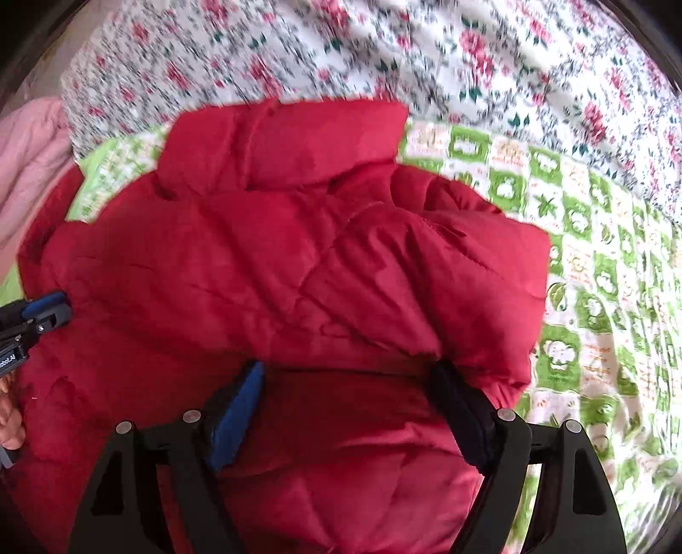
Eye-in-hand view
how far away is point <162, 183> from the camera in this shot
Tell me briefly. The scene depth at point <162, 183> is 20.0 cm.
how far away is point <352, 406> from the camera in this shot
Tell me briefly. The scene depth at point <352, 406> is 9.5 cm.
how far away is point <236, 249> from the camera in this shot
Tell me briefly. The scene depth at point <236, 249> is 11.7 cm.
how far away is point <487, 230> from the camera in this shot
Tell me briefly. The scene depth at point <487, 230> is 10.2 cm.
how far away is point <368, 102> from the camera in this shot
Tell me briefly. The scene depth at point <368, 102> is 17.8 cm.
how far away is point <201, 352> from the camera in this shot
Tell me briefly. The scene depth at point <201, 352> is 11.2 cm.
Camera distance of point <306, 407>? Answer in a sentence. The estimated depth of point <306, 407> from the camera is 9.7 cm.
